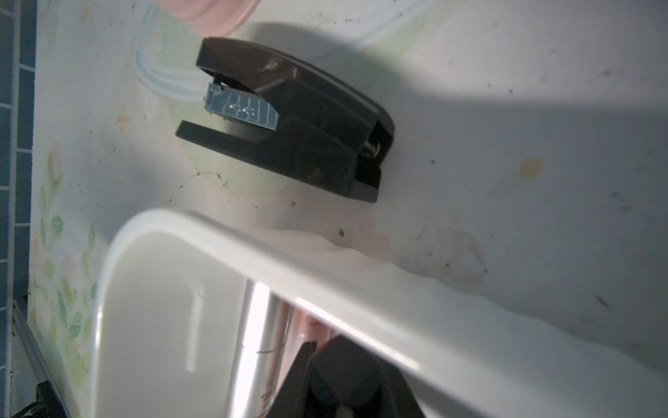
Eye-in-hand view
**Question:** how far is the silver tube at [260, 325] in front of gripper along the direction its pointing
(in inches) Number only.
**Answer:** 0.4

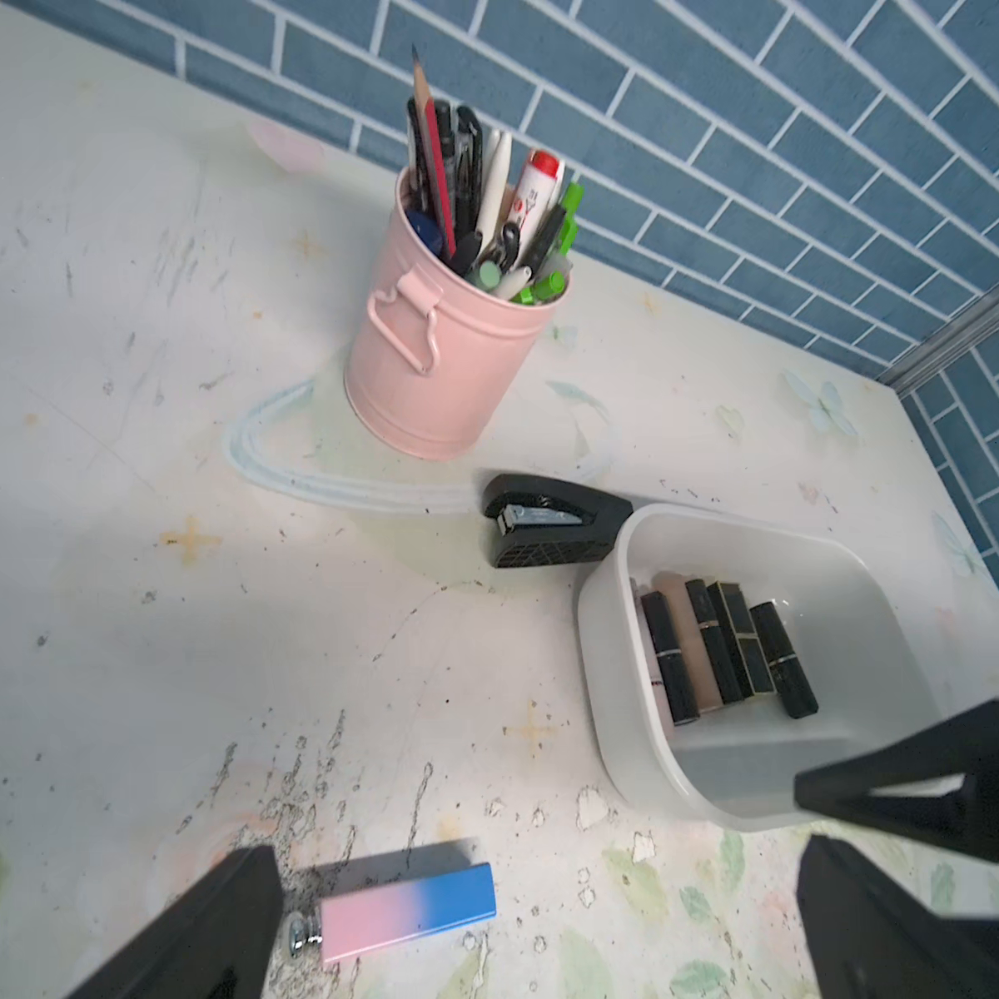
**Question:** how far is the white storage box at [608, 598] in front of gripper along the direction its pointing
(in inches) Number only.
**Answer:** 7.2

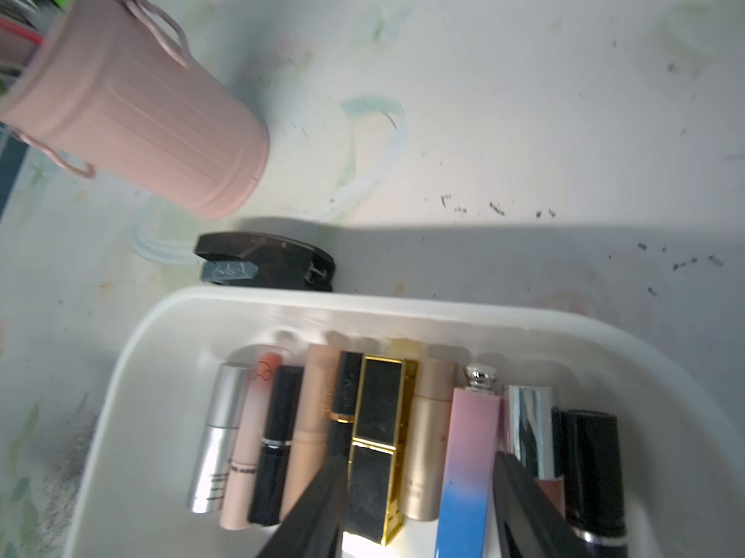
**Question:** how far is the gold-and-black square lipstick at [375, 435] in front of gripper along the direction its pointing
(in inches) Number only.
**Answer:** 1.3

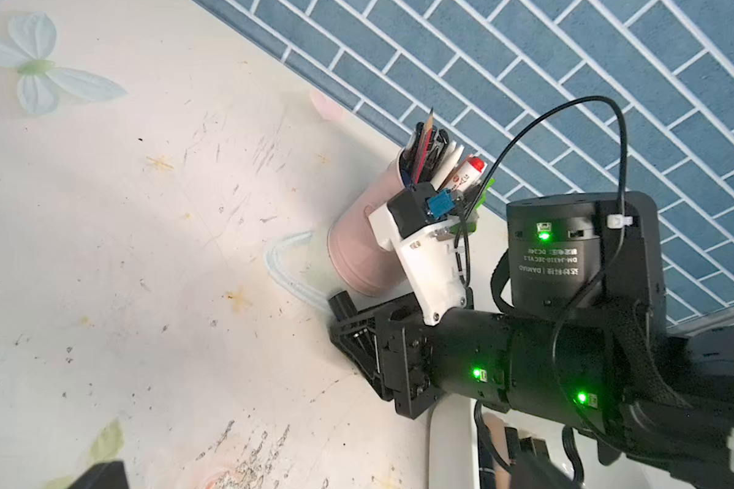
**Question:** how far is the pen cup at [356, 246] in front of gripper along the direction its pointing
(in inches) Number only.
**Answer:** 11.0

